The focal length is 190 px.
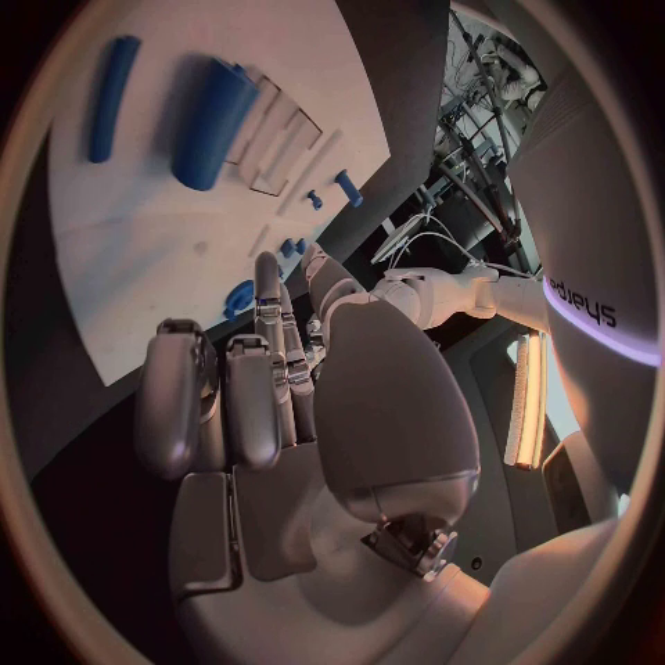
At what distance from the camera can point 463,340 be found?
2565mm

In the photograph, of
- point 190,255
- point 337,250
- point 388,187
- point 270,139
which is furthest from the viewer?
point 337,250

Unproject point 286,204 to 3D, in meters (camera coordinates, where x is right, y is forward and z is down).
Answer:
(-0.051, 0.208, -0.127)

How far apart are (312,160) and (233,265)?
153 mm

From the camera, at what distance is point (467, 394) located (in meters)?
1.830

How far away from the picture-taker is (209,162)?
76mm

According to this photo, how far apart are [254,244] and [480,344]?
120.39 inches

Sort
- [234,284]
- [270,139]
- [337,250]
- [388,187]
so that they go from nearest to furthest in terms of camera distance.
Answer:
[270,139], [234,284], [388,187], [337,250]

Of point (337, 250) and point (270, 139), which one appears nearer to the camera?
point (270, 139)

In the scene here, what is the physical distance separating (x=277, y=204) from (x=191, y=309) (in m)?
0.171

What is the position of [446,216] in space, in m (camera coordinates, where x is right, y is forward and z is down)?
(0.919, 1.158, -0.712)

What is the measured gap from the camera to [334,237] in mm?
455

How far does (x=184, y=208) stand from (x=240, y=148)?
6.0 cm

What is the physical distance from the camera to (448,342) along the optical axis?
8.798 ft

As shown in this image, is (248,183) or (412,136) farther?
(412,136)

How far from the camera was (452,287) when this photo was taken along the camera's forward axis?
36.1 cm

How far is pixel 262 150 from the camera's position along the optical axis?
0.113 meters

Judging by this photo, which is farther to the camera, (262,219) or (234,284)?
(234,284)

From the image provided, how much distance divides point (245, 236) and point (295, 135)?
122 mm

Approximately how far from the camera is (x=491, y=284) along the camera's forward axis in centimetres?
36.5

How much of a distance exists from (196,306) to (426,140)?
50.2 centimetres

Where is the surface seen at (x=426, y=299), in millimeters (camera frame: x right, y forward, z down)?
(198, 343, -52)

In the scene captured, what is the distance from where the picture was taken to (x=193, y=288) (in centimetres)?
20.0
